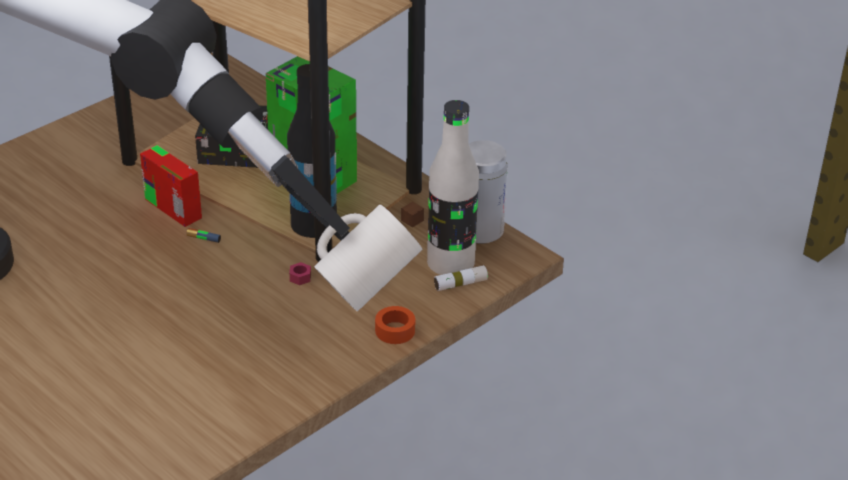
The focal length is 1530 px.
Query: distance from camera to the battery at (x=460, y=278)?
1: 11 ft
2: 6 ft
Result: 2
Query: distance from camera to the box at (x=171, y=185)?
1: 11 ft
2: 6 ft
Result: 2
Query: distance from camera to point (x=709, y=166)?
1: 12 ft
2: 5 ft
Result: 1
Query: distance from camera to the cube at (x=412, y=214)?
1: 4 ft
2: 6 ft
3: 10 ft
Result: 2
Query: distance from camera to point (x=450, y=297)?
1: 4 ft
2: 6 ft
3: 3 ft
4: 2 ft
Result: 2
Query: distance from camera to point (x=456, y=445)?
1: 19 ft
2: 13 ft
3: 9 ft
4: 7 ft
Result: 3
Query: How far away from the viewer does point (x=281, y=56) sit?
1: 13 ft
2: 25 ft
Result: 1
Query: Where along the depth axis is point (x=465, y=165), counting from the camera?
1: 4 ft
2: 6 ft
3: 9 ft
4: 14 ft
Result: 2
